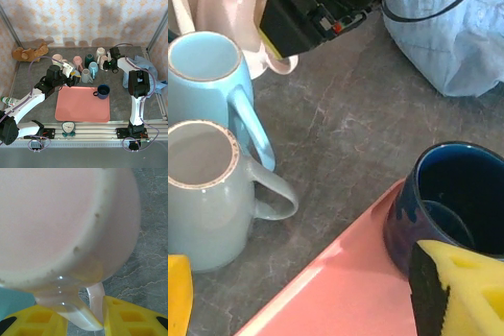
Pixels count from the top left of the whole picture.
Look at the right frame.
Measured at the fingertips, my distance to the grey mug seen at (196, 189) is 0.154 meters.
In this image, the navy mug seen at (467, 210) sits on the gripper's right.
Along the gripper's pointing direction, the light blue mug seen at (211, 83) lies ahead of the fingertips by 0.199 meters.
